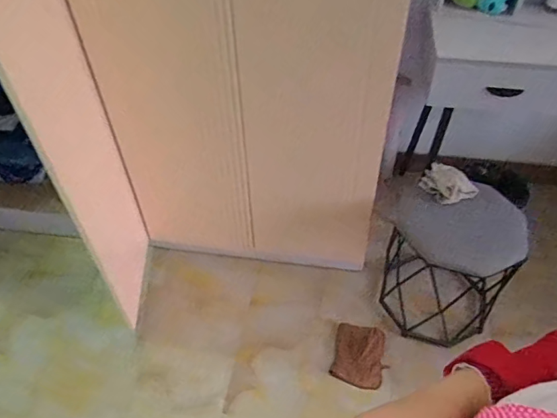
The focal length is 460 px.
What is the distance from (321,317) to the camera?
1.523m

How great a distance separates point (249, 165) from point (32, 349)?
91.0 centimetres

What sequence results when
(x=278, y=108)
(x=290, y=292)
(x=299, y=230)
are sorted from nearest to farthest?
(x=278, y=108), (x=290, y=292), (x=299, y=230)

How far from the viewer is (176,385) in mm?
1379

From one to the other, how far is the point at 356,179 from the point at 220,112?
0.539 m

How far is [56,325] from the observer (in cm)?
152.4

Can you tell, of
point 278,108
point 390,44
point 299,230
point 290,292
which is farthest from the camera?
point 299,230

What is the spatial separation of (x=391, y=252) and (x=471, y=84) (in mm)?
573

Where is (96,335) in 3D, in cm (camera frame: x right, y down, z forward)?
(-55.9, 38.9, 145.7)

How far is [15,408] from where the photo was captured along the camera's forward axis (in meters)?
1.420

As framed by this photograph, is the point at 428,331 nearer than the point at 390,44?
No

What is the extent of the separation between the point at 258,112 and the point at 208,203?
41.6 centimetres

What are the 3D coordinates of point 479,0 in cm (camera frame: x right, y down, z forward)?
(61.4, -63.4, 137.0)

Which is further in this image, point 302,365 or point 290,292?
point 290,292

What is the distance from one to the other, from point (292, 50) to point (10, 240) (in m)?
1.382

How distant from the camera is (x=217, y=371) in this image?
1.408 meters

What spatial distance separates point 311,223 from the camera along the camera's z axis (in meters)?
1.760

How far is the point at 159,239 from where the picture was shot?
1.727 meters

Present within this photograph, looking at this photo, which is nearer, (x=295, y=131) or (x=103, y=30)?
(x=103, y=30)

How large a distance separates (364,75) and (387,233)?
0.688 meters

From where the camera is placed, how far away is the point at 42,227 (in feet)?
6.319

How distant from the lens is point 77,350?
57.44 inches

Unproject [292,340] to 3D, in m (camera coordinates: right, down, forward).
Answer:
(0.047, 0.419, 1.485)
